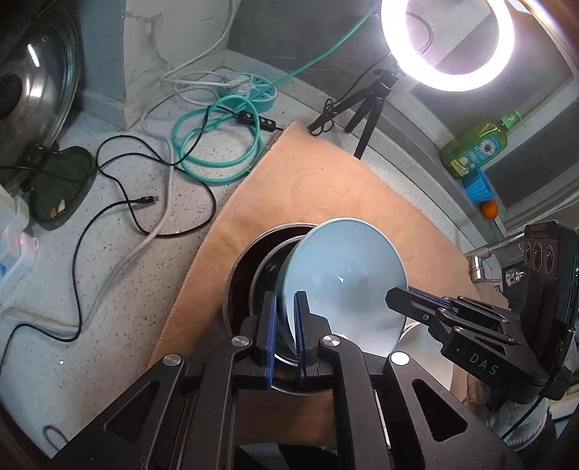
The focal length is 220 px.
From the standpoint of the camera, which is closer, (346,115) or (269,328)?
(269,328)

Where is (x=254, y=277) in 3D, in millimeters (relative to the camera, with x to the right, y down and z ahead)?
(-23, 28, 162)

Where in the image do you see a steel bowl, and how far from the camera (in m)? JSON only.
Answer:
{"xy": [253, 286], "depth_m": 0.160}

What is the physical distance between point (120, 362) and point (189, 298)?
123mm

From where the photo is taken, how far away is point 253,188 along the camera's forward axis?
0.853 feet

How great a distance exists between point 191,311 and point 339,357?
168 millimetres

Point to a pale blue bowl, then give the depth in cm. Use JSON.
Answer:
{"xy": [344, 286], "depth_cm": 16.8}

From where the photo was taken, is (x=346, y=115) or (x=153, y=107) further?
(x=346, y=115)

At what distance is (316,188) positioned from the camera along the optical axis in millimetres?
306

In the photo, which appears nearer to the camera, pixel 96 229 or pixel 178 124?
pixel 96 229

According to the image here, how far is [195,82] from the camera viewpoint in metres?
0.243

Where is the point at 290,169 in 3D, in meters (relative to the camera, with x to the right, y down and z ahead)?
(0.006, -0.097, 0.297)

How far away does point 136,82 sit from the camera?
218 mm

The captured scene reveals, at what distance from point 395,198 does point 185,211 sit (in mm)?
355

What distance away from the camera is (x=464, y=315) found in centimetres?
13.1

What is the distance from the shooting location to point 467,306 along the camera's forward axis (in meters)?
0.132

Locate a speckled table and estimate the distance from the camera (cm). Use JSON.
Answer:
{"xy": [132, 295], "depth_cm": 20.1}

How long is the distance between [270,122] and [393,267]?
0.317 metres

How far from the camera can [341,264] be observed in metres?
0.166

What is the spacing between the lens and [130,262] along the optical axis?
0.211 meters
